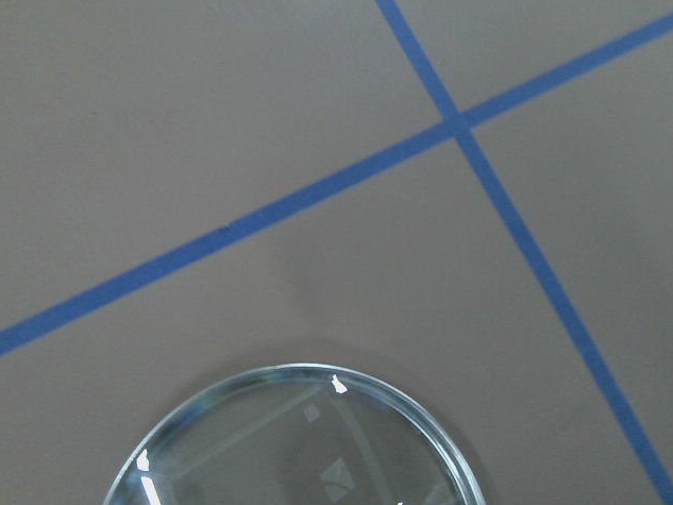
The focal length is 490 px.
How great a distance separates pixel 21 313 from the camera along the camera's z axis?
222 mm

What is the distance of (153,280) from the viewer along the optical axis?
232 mm

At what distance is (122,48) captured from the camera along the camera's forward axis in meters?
0.251

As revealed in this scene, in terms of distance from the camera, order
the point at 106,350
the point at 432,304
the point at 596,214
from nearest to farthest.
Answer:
the point at 106,350 < the point at 432,304 < the point at 596,214

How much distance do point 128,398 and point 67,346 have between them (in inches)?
1.42

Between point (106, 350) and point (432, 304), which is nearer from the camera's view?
point (106, 350)

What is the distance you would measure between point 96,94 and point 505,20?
22.6cm

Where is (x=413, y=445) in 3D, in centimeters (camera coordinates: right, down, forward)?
(3.6, 9.1, 23.3)

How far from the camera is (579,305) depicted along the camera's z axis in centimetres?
25.6

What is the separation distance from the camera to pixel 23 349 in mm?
219

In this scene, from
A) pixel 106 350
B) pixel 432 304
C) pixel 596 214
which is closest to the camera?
pixel 106 350

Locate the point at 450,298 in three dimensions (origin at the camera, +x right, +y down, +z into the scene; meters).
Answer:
(0.057, 0.023, 0.248)

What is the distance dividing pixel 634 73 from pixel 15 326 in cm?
35.3

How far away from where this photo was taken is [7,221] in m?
0.228

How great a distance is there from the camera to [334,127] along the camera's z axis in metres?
0.258

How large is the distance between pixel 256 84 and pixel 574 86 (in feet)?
0.586

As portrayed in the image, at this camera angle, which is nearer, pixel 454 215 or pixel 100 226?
pixel 100 226

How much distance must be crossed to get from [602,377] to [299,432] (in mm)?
155

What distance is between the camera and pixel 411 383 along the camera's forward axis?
0.782 feet

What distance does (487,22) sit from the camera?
281 millimetres

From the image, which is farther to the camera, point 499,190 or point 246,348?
point 499,190

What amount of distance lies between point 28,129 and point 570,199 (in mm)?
279

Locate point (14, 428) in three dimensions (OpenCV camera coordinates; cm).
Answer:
(-14.0, 7.7, 21.3)
